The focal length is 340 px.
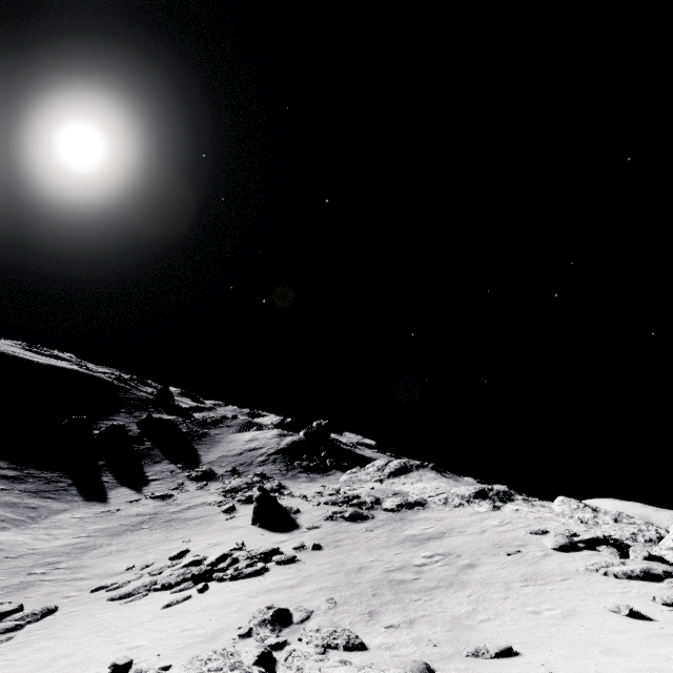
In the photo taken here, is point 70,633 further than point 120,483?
No

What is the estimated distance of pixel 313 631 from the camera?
8.43 metres

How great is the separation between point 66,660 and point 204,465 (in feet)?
97.5

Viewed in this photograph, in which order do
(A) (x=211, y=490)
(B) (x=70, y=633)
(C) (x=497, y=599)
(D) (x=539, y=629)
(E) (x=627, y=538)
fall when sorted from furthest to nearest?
(A) (x=211, y=490) > (E) (x=627, y=538) > (B) (x=70, y=633) > (C) (x=497, y=599) > (D) (x=539, y=629)

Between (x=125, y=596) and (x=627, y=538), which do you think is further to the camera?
(x=627, y=538)

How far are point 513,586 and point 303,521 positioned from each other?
14.1 m

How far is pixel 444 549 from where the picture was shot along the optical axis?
50.2 feet

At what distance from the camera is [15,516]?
2339cm

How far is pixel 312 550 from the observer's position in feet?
54.0

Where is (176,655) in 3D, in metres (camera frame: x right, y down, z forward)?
(-4.07, 8.09, 8.53)

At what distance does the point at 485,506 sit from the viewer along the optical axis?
72.1ft

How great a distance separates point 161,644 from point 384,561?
8.60 m

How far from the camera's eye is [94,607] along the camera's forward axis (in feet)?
43.4

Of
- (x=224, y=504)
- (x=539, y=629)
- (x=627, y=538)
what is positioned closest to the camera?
(x=539, y=629)

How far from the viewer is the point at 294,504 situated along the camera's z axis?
1027 inches

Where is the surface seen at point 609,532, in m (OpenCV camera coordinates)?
(13.57, 9.75, 16.73)

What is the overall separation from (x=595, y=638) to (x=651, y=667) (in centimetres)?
153

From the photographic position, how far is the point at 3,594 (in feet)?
47.4

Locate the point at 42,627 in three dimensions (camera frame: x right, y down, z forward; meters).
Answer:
(-10.41, 10.30, 11.92)

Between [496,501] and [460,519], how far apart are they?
444cm

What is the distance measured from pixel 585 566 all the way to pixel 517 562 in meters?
2.21

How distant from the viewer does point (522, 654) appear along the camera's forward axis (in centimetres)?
729

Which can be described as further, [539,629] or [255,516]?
[255,516]
